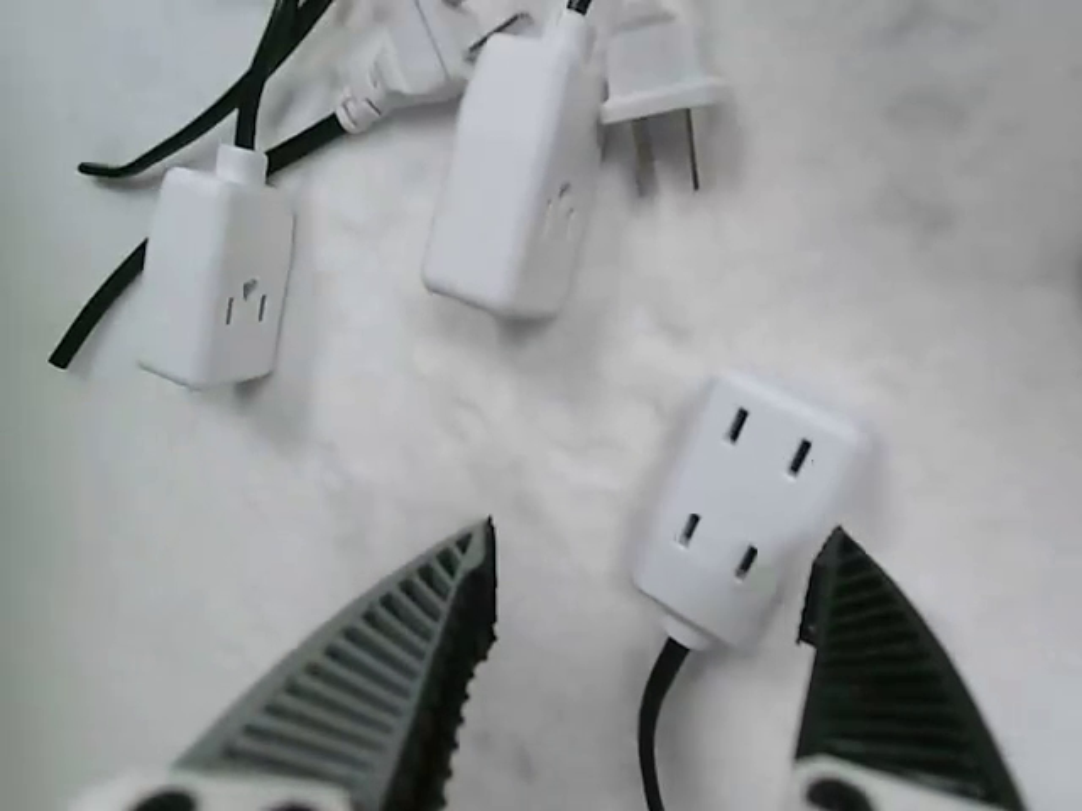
Q: Does the white outlet socket have a width above 0.5 inches?
a: No
b: Yes
A: b
Q: The spot occupied by the loose two-prong plug at pixel 660,81 is where the white outlet socket at pixel 744,504 needs to end up; what move in the camera's left/right, up/down and forward/back directions gets it there?
a: left by 1 inch, then up by 3 inches, then back by 0 inches
b: left by 1 inch, then down by 3 inches, then back by 0 inches
A: a
